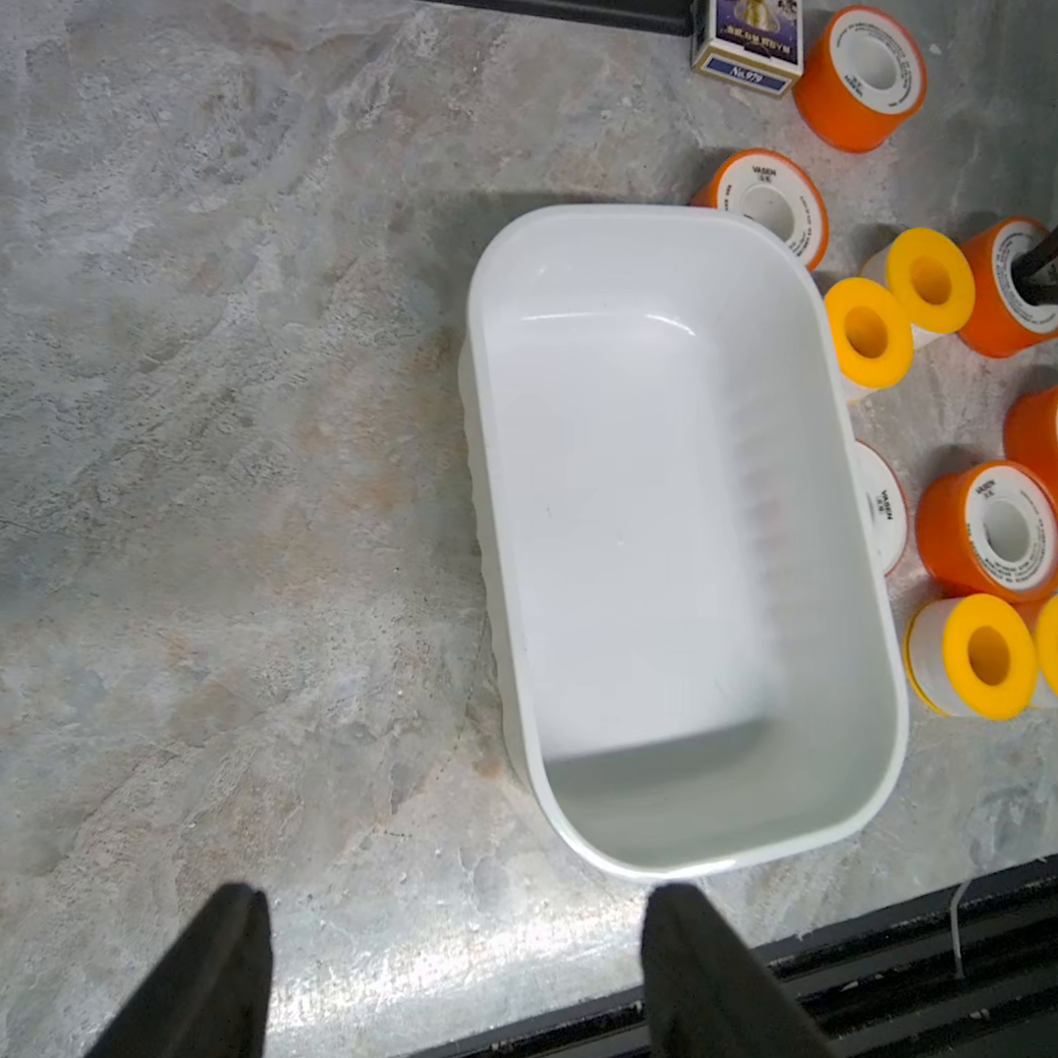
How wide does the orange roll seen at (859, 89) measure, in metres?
About 0.066 metres
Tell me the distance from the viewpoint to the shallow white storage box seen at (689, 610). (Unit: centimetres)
About 32.5 centimetres
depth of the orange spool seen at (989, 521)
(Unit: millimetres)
About 371 millimetres
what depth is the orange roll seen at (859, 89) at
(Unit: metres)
About 0.385 metres
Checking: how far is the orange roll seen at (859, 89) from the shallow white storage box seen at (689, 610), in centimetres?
About 29.8 centimetres
